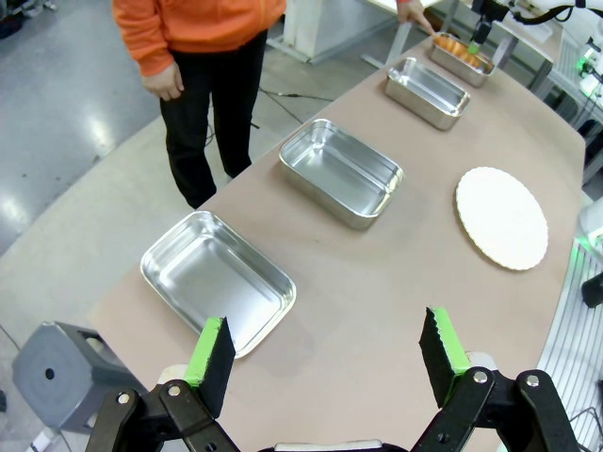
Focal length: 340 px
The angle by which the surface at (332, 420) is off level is 0°.
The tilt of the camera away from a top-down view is 29°.
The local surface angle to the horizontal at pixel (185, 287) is 2°.
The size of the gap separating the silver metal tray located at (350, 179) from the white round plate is 12.1 centimeters.
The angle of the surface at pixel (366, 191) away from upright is 87°.
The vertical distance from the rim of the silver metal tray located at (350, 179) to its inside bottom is 5.1 centimeters.
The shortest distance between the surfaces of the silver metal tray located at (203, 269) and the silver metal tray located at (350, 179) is 12.6 centimeters.
